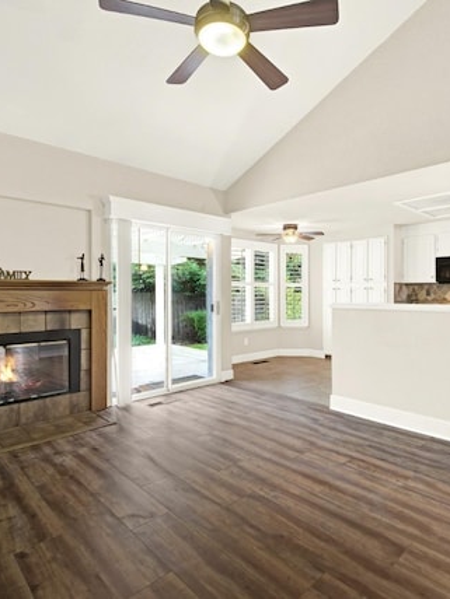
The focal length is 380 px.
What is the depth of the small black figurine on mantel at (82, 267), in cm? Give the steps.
Edges: (82, 253), (82, 281)
Real size ≈ 32.5 cm
Size in the image = 281 − 253 = 28 px
Depth = focal length × real size / size in the image = 380 × 32.5 / 28 = 441.1 cm
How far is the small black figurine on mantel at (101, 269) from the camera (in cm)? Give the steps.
Edges: (102, 253), (100, 282)
Real size ≈ 34.3 cm
Size in the image = √((102 − 100)² + (282 − 253)²) = 29 px
Depth = focal length × real size / size in the image = 380 × 34.3 / 29 = 449.4 cm
